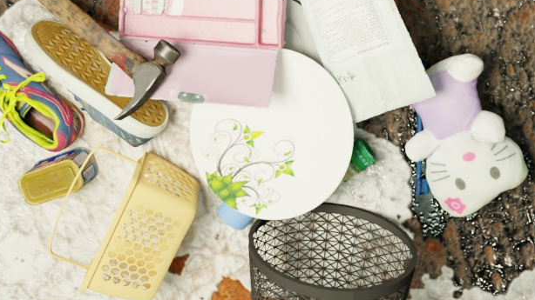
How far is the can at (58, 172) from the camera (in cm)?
115.0
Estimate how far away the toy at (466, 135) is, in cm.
104.5
